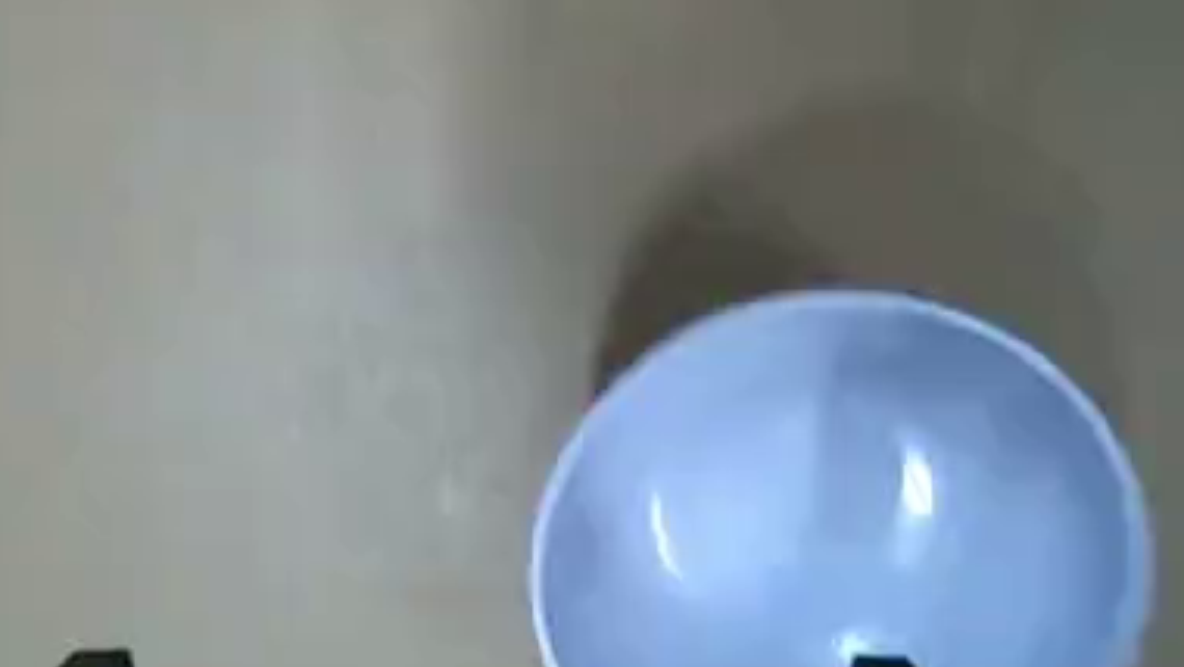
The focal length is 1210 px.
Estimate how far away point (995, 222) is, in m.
0.295
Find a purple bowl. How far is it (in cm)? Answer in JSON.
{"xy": [839, 562], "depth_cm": 30.0}
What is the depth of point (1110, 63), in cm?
28.5
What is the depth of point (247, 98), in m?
0.293
